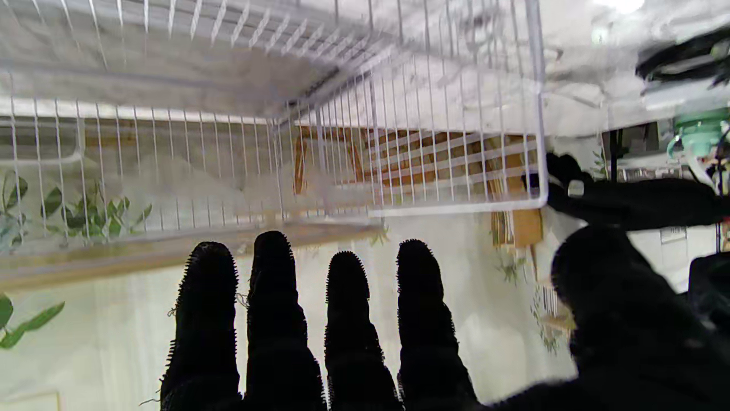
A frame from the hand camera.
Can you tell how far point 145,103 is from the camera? 39.8 centimeters
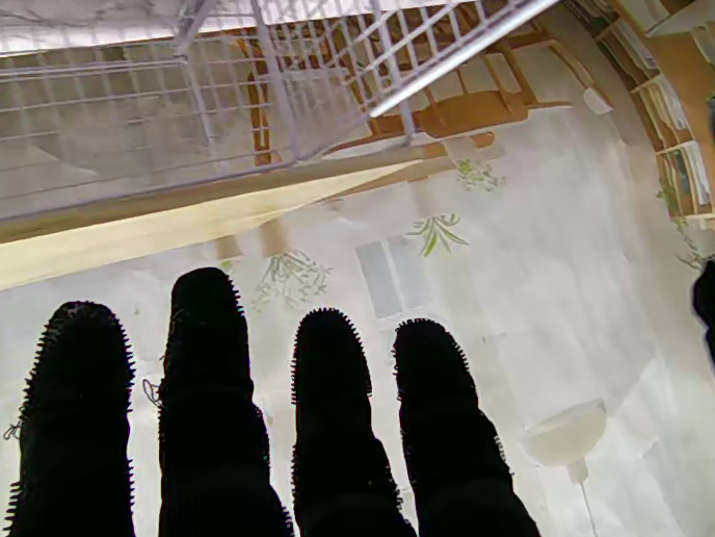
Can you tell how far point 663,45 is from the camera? 100.8 centimeters
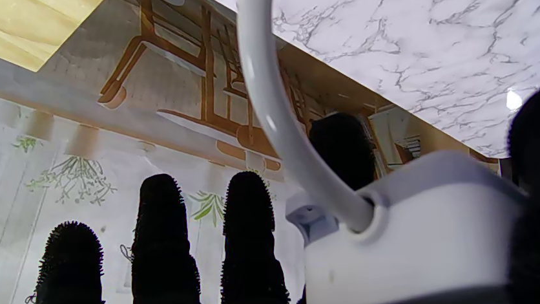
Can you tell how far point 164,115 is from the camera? 57.5 centimeters
